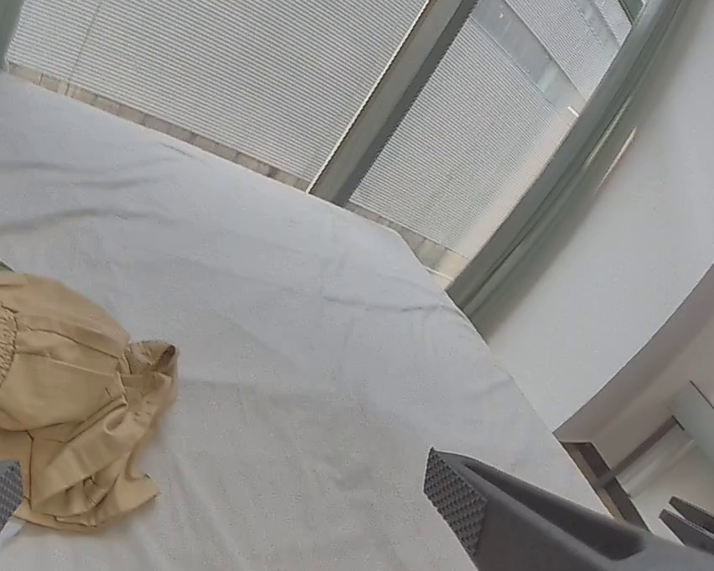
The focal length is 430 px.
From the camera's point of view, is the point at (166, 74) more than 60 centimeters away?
yes
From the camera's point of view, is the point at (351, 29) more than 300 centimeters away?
no
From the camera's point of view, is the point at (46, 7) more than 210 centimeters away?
no
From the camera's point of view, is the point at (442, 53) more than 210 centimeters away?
no
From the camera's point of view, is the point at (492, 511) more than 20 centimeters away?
no
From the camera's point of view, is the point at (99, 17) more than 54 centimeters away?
yes
